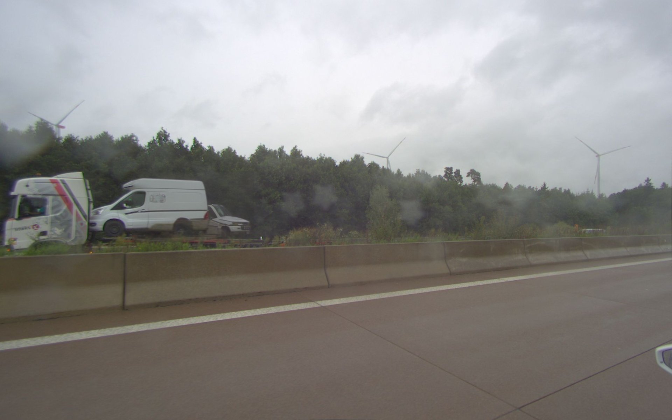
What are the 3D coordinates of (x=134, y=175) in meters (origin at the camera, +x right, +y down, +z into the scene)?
(-9.02, -1.59, 15.25)

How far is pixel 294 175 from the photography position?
57549 millimetres

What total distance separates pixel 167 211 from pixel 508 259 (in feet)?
47.4

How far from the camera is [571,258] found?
11756 mm

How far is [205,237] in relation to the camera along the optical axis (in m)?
16.6

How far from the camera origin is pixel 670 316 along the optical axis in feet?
17.1

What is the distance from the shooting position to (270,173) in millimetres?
55652

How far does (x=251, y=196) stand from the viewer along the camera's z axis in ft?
59.2

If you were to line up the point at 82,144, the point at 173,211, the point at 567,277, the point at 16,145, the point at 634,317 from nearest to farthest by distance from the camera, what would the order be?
the point at 634,317, the point at 567,277, the point at 173,211, the point at 16,145, the point at 82,144

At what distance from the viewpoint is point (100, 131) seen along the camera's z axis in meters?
50.6

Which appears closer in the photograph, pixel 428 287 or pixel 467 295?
pixel 467 295

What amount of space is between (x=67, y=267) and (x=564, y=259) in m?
13.3

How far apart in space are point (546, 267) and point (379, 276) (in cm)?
540

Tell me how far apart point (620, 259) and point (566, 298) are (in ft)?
25.4

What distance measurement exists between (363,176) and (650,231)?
49.6 meters

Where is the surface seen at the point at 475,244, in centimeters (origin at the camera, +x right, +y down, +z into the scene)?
(380, 85, 952)

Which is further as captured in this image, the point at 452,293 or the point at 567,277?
the point at 567,277

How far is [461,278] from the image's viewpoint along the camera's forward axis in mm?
7932

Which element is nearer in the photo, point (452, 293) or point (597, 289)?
point (452, 293)

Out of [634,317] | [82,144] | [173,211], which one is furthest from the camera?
[82,144]

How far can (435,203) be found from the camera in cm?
7233

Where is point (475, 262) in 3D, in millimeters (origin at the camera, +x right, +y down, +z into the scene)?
(3700, 1294, 9348)

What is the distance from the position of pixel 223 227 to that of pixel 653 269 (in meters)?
16.6
